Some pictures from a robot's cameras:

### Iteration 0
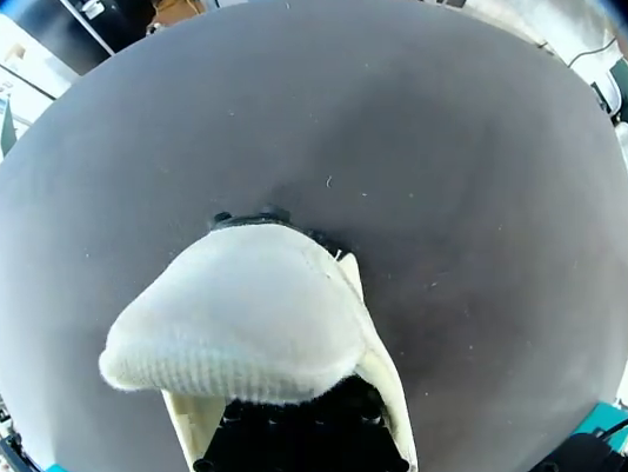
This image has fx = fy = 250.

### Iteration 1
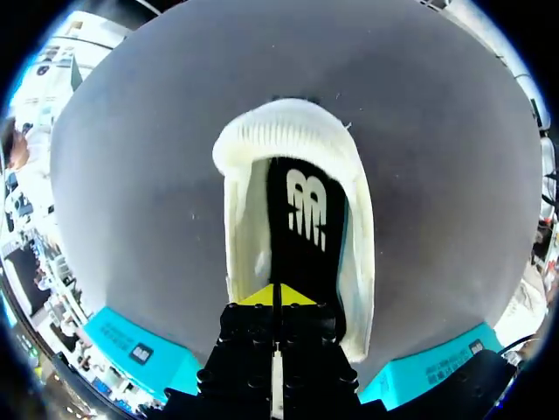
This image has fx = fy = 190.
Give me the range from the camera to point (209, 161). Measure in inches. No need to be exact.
7 inches
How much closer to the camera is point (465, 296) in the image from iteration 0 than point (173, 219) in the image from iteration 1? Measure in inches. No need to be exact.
2 inches
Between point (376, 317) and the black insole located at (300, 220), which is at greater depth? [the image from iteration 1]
point (376, 317)
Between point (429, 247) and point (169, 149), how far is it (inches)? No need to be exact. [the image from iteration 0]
8 inches
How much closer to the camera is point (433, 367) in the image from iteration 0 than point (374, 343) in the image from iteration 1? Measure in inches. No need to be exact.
3 inches
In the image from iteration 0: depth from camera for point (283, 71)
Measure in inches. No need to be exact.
6 inches
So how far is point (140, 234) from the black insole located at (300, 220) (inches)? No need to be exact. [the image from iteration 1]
9 inches
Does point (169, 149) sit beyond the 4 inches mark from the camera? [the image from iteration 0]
yep
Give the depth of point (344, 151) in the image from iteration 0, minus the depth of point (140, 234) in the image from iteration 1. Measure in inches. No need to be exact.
-2 inches
